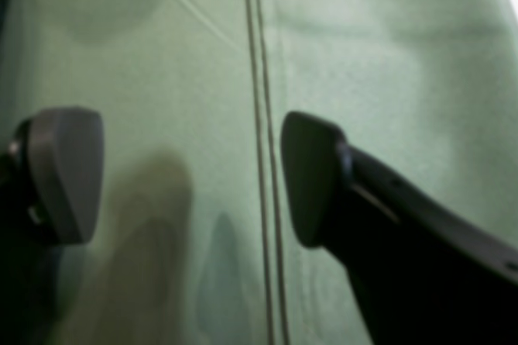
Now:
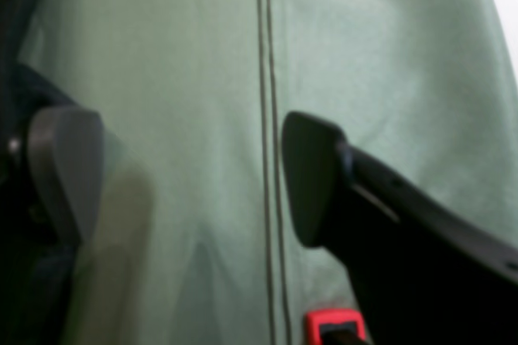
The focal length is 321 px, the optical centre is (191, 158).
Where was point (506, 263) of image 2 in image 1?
on the gripper
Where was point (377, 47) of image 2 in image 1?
[394, 114]
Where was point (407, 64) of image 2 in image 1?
[431, 132]
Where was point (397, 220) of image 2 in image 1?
on the gripper
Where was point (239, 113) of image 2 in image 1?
[231, 210]
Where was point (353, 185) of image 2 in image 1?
on the gripper
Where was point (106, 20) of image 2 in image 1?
[69, 103]
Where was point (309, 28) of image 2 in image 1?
[314, 95]
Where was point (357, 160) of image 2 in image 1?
on the gripper
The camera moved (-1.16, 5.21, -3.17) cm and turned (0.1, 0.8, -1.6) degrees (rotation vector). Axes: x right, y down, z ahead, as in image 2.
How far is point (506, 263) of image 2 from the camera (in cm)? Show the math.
Same point in image 1: it moves with the camera, so can't triangulate
Estimated depth ≈ 4.9 cm
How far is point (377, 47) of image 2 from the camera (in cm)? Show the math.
Same point in image 1: (394, 114)
Lens distortion: small
With the camera's turn undone = (394, 114) rotated by (-0.1, -0.8, 1.6) degrees = (389, 121)
Shift in y = 121 - 47 = 74 px
Pixels from centre = 121 - 158 = -37 px
Depth = (focal length × move down - pixels from centre × move ahead) / shift = (321 × 5.21 - (-37) × (-3.17)) / 74 = (1672.41 - 117.29) / 74 = 1555.12 / 74 = 21.0 cm
